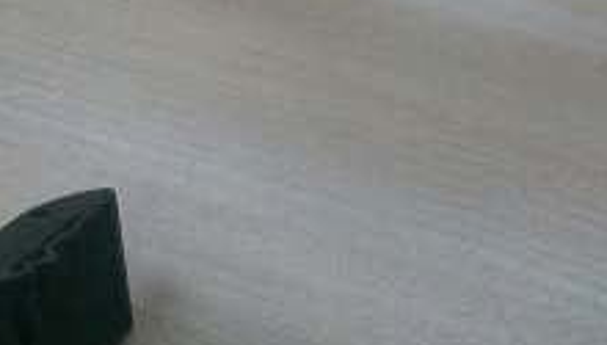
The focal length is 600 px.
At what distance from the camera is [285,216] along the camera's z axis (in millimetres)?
111

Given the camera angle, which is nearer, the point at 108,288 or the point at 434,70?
the point at 108,288

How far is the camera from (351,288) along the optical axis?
0.343 ft

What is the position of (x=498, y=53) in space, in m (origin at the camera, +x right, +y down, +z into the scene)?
(0.041, -0.025, 0.122)

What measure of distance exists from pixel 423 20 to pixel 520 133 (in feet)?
0.108

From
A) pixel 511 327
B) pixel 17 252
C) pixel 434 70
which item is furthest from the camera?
pixel 434 70

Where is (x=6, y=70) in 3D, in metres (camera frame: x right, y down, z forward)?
(-0.061, -0.021, 0.130)

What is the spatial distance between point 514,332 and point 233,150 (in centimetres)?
6.1

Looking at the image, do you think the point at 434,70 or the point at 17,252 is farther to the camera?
the point at 434,70

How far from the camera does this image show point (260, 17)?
0.131 meters

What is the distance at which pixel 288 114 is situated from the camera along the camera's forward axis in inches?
4.73

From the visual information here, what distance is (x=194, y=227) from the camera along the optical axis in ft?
0.367

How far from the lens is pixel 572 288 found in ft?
0.331

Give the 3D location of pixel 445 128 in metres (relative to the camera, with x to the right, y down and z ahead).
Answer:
(0.028, -0.009, 0.116)

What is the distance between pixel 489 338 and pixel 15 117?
0.328 feet

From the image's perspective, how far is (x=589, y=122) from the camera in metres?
0.114

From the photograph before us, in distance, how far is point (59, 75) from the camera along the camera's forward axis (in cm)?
12.8

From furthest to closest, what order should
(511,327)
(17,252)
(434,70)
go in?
(434,70) > (511,327) > (17,252)

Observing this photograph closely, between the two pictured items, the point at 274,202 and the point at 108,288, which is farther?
the point at 274,202

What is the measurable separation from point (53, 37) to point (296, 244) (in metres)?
0.071

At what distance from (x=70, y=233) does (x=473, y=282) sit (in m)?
0.065

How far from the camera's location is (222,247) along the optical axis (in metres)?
0.110

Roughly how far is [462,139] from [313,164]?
2.9 cm
